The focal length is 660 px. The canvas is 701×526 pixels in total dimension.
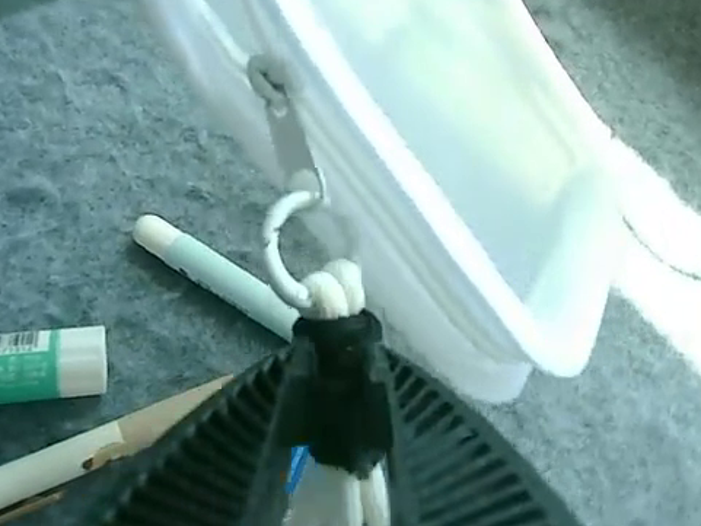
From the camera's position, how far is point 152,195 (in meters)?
0.231

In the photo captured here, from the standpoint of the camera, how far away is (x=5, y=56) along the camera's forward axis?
0.774 feet

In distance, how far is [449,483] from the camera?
8.8 cm

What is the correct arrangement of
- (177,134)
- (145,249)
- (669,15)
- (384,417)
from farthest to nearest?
(669,15) > (177,134) > (145,249) > (384,417)

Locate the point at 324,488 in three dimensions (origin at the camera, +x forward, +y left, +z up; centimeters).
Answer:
(13.0, 0.5, -4.4)

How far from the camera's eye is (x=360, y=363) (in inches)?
4.71

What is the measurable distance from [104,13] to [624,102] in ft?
0.816

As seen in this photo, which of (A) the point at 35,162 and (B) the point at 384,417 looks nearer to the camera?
(B) the point at 384,417

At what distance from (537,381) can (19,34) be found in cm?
22.9

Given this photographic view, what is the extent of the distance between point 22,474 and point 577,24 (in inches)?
12.82

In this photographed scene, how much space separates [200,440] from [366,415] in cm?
3.3

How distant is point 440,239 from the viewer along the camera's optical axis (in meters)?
0.137

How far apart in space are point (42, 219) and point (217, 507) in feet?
0.528

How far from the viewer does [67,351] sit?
0.606 ft

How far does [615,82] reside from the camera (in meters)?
0.337

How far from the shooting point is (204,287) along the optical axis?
0.720 feet

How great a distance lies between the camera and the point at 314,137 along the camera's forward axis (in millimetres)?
141

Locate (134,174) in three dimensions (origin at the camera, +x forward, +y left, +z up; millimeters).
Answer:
(232, 75, 31)

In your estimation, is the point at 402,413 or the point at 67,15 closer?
the point at 402,413

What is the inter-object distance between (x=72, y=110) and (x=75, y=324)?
0.079 m

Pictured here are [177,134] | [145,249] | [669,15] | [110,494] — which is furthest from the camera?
[669,15]

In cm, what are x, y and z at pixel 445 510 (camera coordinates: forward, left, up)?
(8.3, -1.2, -3.1)

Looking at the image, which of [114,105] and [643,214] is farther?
[643,214]
